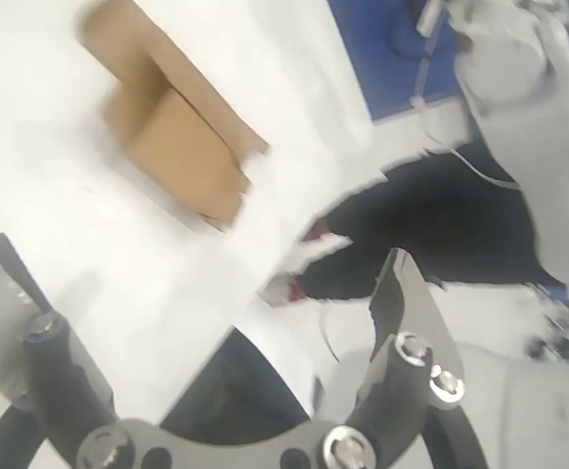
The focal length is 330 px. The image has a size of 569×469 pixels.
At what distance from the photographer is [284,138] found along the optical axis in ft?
1.499

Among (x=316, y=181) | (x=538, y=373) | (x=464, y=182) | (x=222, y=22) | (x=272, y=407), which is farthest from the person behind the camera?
(x=464, y=182)

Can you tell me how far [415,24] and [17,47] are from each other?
27.37 inches

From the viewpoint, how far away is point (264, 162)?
1.368 ft

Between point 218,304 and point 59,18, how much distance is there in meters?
0.294

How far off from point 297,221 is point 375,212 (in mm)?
695

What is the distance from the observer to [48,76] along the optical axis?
0.738 feet

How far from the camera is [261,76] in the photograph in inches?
16.87

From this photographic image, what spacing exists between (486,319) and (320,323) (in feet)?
10.671

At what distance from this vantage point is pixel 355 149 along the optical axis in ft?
2.035

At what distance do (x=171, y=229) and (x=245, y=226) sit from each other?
102mm

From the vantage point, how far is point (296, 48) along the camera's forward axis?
1.640 ft

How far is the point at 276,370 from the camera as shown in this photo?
0.879 m

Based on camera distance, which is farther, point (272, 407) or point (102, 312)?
point (272, 407)

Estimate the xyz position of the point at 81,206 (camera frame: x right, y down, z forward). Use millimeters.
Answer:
(-160, -23, 237)

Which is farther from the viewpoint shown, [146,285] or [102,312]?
[146,285]

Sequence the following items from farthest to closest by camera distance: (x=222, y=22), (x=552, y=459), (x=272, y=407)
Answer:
1. (x=272, y=407)
2. (x=222, y=22)
3. (x=552, y=459)

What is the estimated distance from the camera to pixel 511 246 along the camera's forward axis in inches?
32.09

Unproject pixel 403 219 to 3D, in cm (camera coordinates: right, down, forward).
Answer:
(34.0, -4.3, 100.8)

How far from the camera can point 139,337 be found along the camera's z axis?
0.266 metres

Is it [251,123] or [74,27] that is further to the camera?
[251,123]

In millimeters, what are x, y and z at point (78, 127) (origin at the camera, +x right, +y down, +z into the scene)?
(-165, -88, 241)

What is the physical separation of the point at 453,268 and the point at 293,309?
79.2 cm
